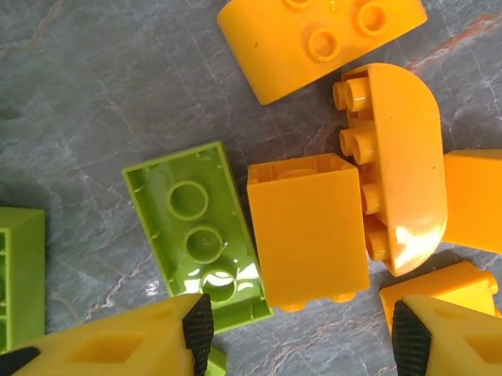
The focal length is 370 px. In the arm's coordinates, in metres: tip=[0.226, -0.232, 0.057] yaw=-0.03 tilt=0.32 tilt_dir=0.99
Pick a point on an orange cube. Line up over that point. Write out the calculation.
Orange cube: at (307, 235)
Spot straight below the gripper: (294, 283)
Error right in the picture ≈ 0.004 m
Error up in the picture ≈ 0.014 m
Picture right, in the arm's axes = (cos(yaw), sin(yaw)) = (cos(-0.03), sin(-0.03)) = (1.000, -0.030)
Picture up, in the arm's axes = (-sin(yaw), cos(yaw)) = (0.030, 1.000)
Move = error right · picture right + error up · picture up = 0.004 · (1.000, -0.030) + 0.014 · (0.030, 1.000) = (0.004, 0.014) m
Goal = tip + move = (0.226, -0.232) + (0.004, 0.014) = (0.230, -0.218) m
Length of the move = √(0.004² + 0.014²) = 0.015 m
Lined up already (within 0.02 m)? 0.015 < 0.02, so yes
